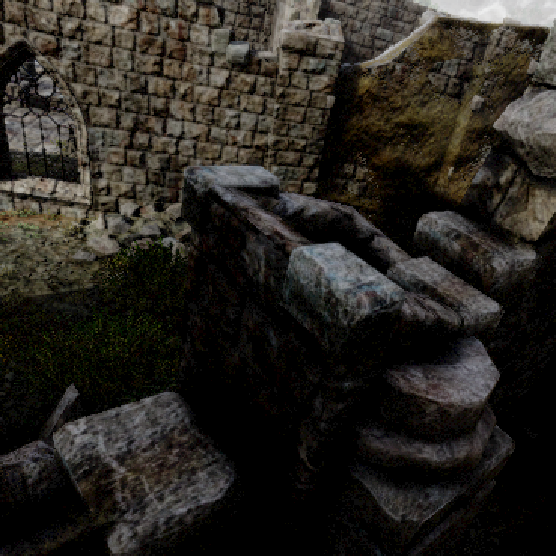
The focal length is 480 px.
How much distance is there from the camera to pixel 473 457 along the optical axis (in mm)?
2163

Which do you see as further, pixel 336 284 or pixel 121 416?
pixel 121 416

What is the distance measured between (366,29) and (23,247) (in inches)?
613

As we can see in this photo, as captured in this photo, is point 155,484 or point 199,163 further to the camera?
point 199,163

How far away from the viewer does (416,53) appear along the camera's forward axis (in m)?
11.3

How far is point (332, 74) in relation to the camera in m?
11.2

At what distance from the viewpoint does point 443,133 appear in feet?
40.2

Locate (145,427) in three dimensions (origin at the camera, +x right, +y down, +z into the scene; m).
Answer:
(-0.65, 0.77, 2.54)

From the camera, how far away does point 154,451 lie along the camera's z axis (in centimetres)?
243

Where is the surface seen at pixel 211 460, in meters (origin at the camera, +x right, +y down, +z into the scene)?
(-0.31, 0.92, 2.43)

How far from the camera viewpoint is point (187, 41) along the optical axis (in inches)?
438

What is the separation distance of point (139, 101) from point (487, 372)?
36.6 feet

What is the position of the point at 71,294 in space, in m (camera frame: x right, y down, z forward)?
(-3.75, 0.36, 9.79)

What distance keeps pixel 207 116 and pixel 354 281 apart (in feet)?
35.5

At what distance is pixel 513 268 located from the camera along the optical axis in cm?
300

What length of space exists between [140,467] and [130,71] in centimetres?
1080

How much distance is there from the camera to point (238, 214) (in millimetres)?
2360

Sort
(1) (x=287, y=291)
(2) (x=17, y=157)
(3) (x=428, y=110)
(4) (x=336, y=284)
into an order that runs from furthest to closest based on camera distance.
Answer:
(2) (x=17, y=157) > (3) (x=428, y=110) > (1) (x=287, y=291) > (4) (x=336, y=284)

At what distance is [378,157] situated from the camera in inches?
490

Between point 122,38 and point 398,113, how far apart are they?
6284 millimetres

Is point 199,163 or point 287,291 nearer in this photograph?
point 287,291

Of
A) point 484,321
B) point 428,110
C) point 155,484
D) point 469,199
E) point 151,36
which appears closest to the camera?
point 155,484

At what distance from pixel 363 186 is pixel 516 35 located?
4.98 m
